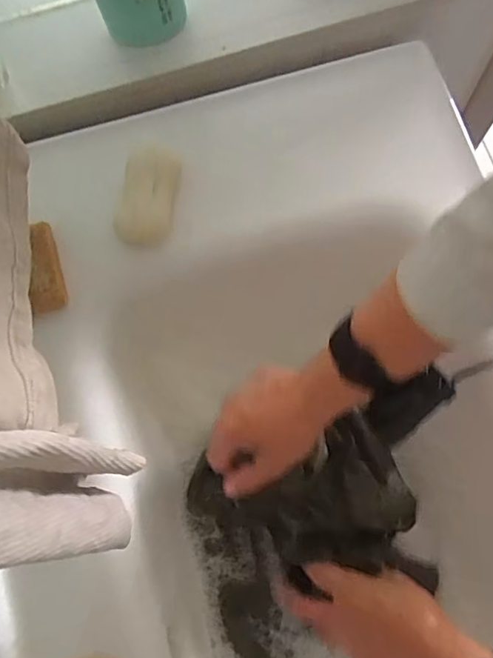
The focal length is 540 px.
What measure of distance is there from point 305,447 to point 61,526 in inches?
8.00

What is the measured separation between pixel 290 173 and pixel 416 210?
11.8 centimetres

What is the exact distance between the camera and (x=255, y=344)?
539 mm

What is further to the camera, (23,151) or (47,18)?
(47,18)

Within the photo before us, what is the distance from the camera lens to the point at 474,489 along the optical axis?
0.498 meters

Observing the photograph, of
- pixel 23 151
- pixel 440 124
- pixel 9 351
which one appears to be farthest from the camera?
pixel 440 124

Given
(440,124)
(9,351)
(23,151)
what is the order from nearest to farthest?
(9,351), (23,151), (440,124)

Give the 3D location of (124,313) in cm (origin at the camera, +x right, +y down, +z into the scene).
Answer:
(-10.3, -1.5, 48.0)

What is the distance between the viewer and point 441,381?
397 mm

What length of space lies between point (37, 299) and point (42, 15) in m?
0.277

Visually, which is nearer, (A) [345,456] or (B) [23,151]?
(B) [23,151]

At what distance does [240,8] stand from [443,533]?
536mm

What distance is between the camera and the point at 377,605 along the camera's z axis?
44.6cm

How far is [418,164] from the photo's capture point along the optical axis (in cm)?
47.9

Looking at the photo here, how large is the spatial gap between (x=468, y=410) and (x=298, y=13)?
0.404 metres

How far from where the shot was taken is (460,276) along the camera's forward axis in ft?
1.038

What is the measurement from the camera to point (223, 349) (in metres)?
0.539

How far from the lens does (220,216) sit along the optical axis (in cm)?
47.5

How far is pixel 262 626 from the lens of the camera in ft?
1.675

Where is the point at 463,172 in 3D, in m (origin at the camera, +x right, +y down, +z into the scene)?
(0.193, -0.140, 0.465)

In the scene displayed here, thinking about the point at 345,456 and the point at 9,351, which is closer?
the point at 9,351

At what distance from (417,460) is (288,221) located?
0.265 metres

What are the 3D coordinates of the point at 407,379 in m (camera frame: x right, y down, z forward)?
(0.117, 0.035, 0.384)
